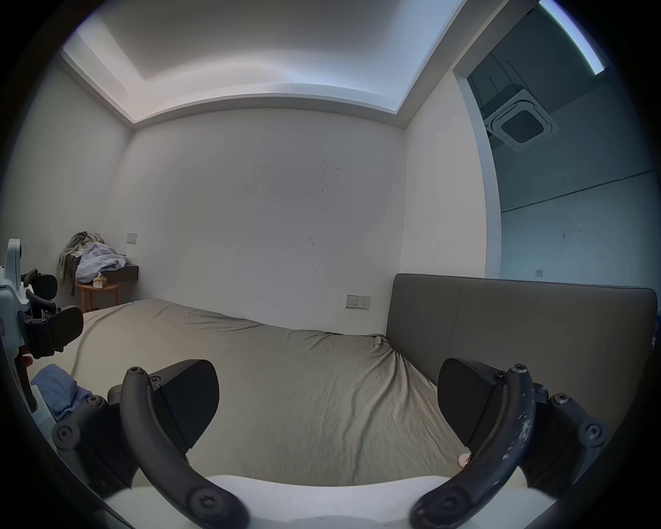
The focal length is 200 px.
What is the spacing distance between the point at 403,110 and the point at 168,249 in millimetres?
2315

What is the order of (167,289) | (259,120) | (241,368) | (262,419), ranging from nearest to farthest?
(262,419) → (241,368) → (167,289) → (259,120)

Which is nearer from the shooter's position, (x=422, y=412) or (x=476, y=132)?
(x=422, y=412)

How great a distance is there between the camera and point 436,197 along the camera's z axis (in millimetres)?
1010

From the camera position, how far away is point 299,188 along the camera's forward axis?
4.569 ft

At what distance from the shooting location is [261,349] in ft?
3.069

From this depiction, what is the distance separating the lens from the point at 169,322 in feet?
3.000

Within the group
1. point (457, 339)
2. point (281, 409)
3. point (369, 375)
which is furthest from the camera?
point (369, 375)

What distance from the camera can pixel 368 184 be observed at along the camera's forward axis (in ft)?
4.729

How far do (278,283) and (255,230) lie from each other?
42.5cm

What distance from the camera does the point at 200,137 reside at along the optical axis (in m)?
1.309

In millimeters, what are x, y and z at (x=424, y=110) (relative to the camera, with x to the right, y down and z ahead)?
(731, -1212, 1094)

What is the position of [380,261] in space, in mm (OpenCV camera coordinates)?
(371, -30, 1435)

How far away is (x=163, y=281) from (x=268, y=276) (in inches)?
38.77

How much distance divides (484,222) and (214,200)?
173.7 centimetres

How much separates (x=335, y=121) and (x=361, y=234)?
105.7cm

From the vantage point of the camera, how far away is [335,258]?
4.617 ft

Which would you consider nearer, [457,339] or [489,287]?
[489,287]

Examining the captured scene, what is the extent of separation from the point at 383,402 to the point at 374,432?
0.578 ft

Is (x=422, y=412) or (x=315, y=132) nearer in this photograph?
(x=422, y=412)

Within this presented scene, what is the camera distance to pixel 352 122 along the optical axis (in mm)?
1442

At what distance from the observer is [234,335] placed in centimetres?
102.7

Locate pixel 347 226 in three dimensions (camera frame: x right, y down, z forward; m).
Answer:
(0.126, -0.283, 1.419)
